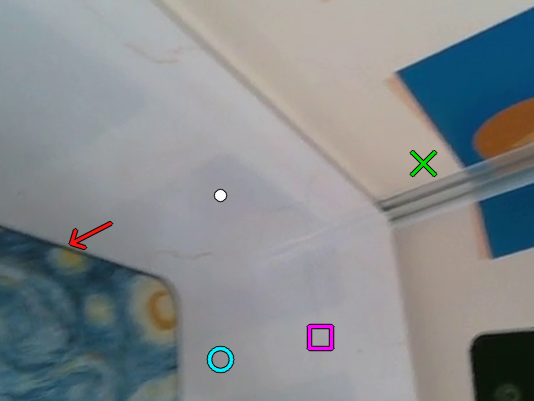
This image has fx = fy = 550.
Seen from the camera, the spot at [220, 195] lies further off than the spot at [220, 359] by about 79 millimeters.
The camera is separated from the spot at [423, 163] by 796 millimeters.
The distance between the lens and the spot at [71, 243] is 342 millimeters.
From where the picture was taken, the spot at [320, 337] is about 547 millimeters away.
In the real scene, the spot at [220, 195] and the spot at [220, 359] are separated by 147 millimeters, point to point.
